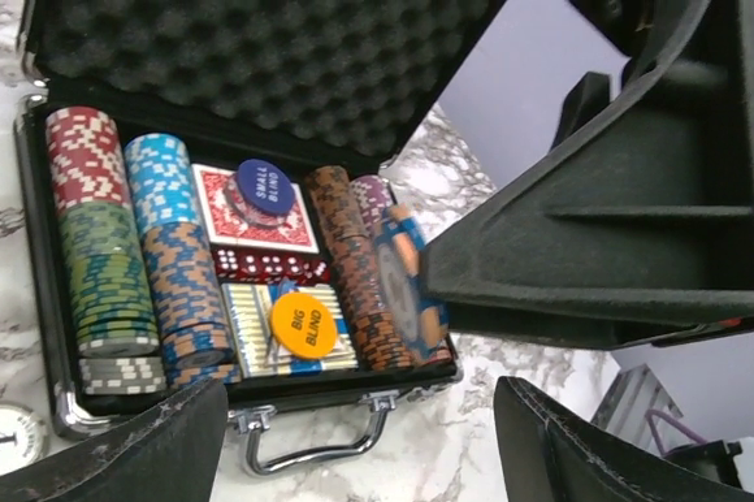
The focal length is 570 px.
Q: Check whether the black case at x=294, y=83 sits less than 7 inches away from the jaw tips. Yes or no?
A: No
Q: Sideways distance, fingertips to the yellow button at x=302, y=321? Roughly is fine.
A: 0.05 meters to the left to line up with the yellow button at x=302, y=321.
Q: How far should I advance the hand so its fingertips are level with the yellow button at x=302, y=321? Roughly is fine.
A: 0.16 meters in the pointing direction.
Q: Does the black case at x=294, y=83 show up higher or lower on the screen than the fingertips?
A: In the photo, the black case at x=294, y=83 appears higher than the fingertips.
